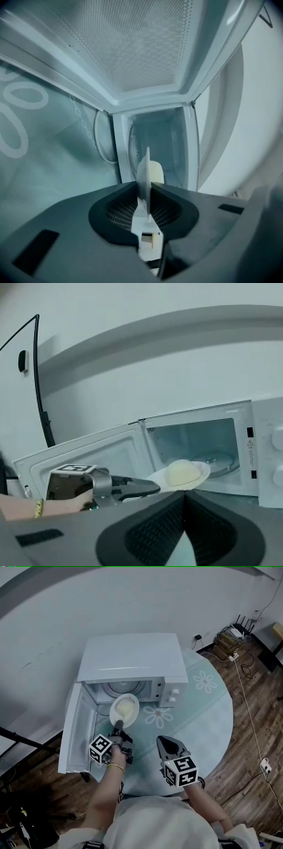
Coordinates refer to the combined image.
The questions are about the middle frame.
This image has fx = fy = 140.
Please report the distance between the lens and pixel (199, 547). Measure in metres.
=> about 0.075 m
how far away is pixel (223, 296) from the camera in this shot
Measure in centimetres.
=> about 46.4 cm
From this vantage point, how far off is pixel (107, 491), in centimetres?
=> about 20.4 cm
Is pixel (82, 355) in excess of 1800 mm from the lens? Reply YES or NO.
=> NO
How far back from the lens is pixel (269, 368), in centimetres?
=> about 56.0 cm
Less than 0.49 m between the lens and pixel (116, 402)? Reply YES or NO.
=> NO
